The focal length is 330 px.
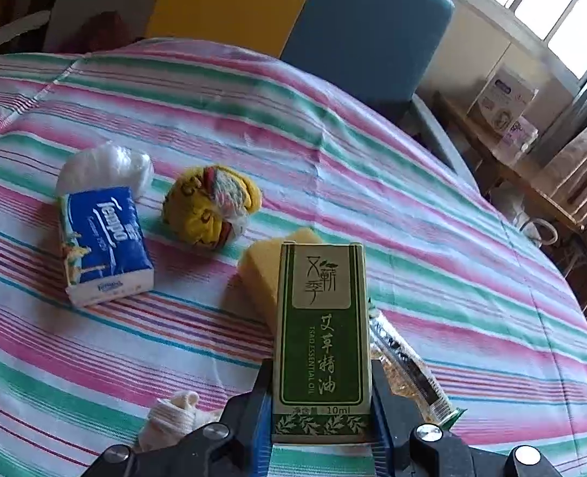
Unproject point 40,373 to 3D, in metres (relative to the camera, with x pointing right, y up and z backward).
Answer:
(-0.134, -0.063, -0.125)

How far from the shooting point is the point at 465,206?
443mm

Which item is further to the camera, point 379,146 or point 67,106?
point 379,146

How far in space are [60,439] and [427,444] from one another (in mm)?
159

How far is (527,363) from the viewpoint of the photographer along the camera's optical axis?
0.269 meters

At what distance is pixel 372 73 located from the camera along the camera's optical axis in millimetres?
791

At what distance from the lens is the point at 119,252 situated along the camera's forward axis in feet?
0.552

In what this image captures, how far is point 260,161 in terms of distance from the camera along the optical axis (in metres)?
0.321

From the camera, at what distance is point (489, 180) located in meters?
0.745

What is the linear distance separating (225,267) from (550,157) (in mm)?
1547

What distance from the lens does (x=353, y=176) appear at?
365 millimetres

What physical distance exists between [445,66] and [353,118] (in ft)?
3.029

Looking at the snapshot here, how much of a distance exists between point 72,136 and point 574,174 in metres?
1.608

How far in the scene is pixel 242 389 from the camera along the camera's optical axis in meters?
0.168

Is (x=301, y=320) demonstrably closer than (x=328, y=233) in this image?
Yes

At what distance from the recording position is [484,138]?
2.688 ft

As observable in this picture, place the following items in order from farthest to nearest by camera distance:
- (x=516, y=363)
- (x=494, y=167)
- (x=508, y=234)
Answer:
(x=494, y=167)
(x=508, y=234)
(x=516, y=363)

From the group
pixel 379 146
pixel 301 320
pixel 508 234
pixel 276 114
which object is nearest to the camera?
pixel 301 320

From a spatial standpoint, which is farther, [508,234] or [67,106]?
[508,234]

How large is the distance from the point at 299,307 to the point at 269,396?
0.096 ft

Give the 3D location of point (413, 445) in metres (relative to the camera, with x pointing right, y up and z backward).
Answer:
(0.028, -0.048, -0.064)

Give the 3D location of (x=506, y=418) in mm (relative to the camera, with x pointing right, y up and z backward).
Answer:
(180, -149, -209)

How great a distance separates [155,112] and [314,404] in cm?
33.1
